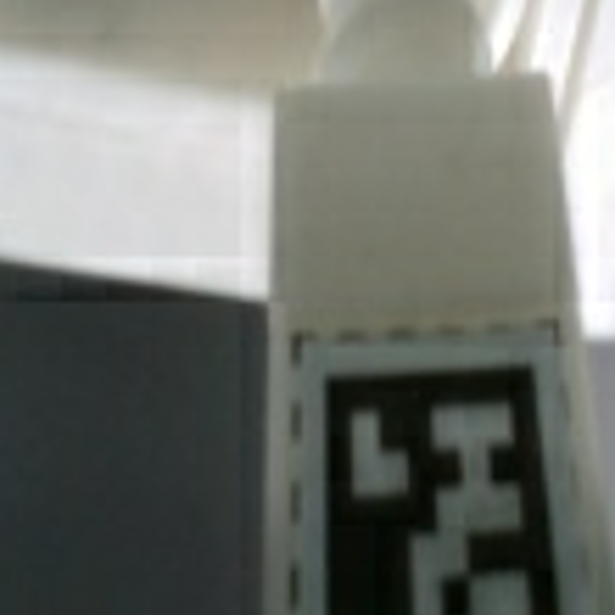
camera depth of the surface at x=13, y=209 (cm)	16.2
the surface at x=30, y=478 vs the surface at x=36, y=8 depth delta (cm)	9.0
estimated depth of the surface at x=209, y=343 (cm)	21.7
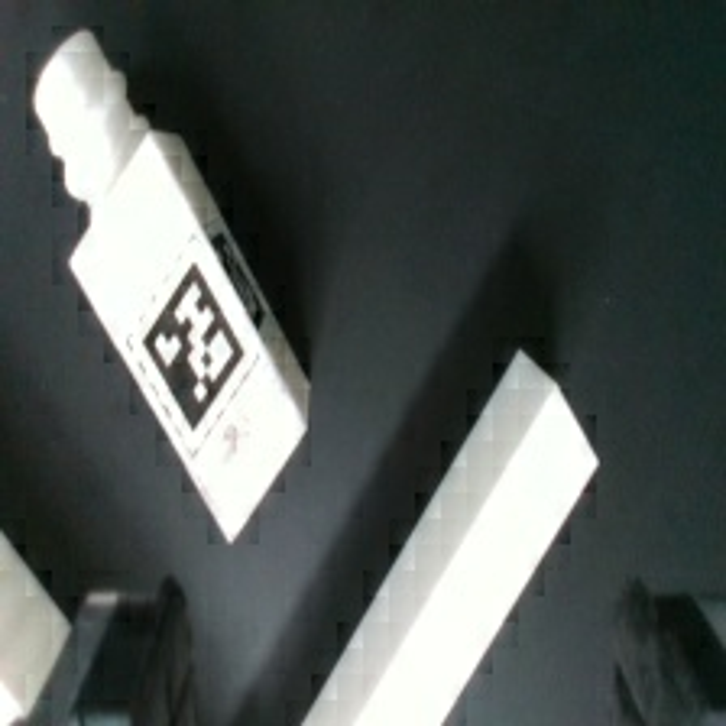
camera depth of the surface at x=328, y=377 (cm)	17.6
estimated depth of the surface at x=491, y=209 (cm)	17.5
